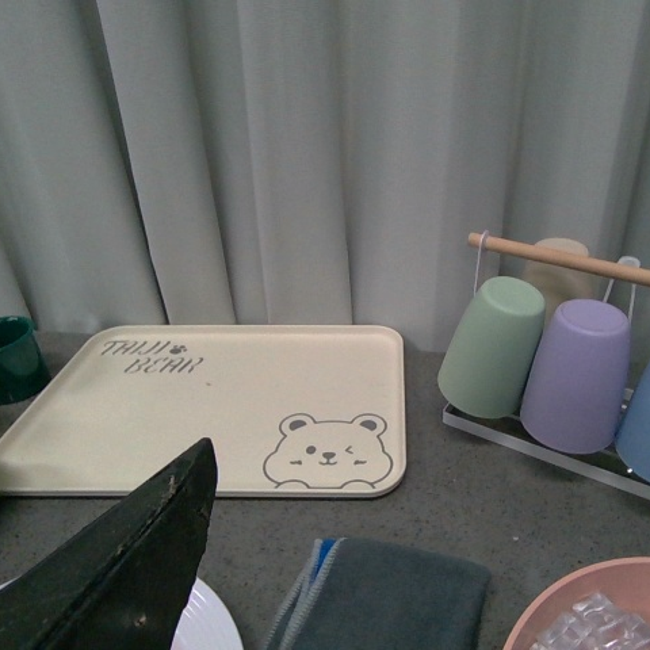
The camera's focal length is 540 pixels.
Question: vertical distance from gripper axis to the cup rack at pixel [604, 466] (tool frame), in cm?
Answer: down by 26.8

Question: What's the spacing between the jaw tips and the plate at pixel [207, 629], in cm? Just the number.
Answer: 31.0

Question: Looking at the image, is the cup rack at pixel [604, 466] situated on the gripper's left or right?
Answer: right

Question: How far ahead of the fingertips is the cup rack at pixel [604, 466], measured along the gripper's pointing direction, in cm? Just the number.
Answer: 27.3

